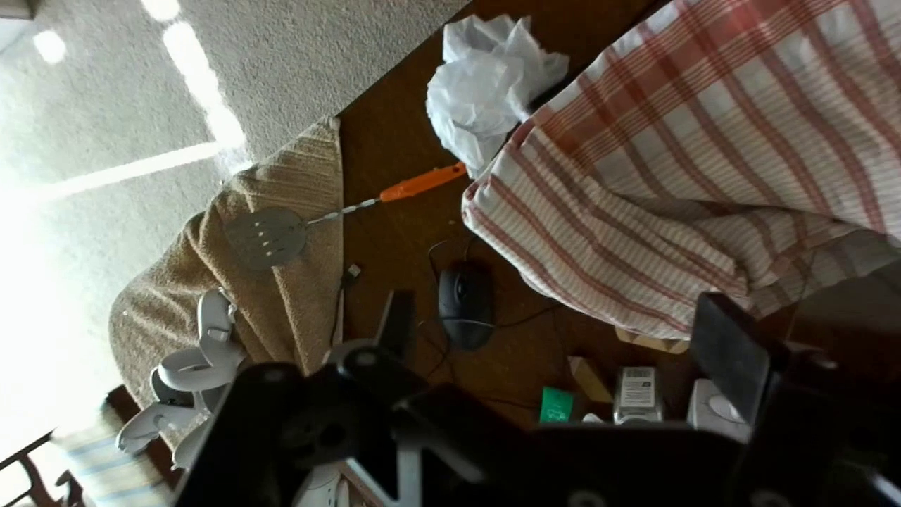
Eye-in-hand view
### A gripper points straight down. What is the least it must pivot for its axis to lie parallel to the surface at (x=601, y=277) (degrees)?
Approx. 59°

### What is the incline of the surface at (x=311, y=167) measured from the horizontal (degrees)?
Approx. 3°

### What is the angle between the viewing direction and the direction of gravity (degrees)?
Approx. 29°

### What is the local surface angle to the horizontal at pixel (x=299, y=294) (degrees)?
Approx. 29°

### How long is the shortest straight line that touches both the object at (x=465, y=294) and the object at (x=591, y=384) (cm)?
Approx. 8.8 centimetres

